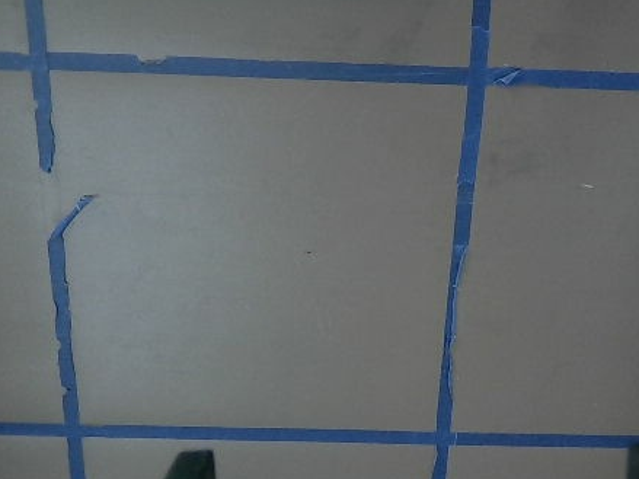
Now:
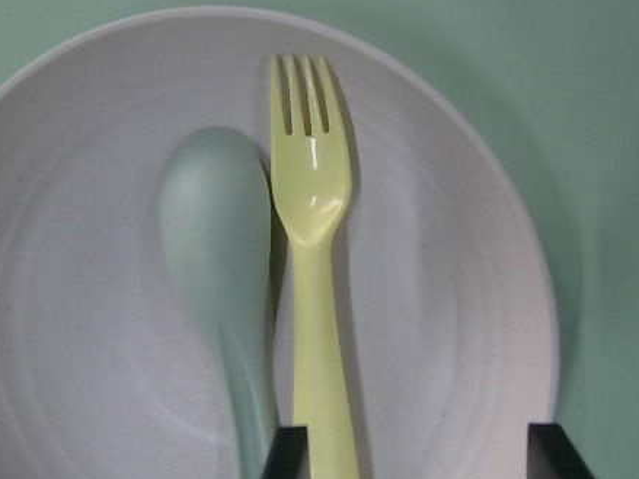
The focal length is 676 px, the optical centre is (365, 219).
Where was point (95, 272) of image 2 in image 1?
out of view
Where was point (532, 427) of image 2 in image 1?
moved
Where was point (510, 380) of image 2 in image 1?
out of view
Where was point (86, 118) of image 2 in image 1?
out of view
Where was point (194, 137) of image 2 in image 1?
out of view
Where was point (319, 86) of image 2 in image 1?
out of view
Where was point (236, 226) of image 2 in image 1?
out of view
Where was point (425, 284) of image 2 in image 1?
out of view
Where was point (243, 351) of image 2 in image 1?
out of view
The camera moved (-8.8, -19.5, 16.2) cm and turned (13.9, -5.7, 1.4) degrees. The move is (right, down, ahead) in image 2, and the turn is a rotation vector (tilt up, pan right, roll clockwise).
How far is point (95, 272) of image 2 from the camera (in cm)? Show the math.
In image 1: out of view, so can't triangulate
Depth by eye ≈ 22.2 cm
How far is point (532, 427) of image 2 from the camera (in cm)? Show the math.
In image 1: it moved, so can't triangulate
Depth by eye ≈ 14.7 cm
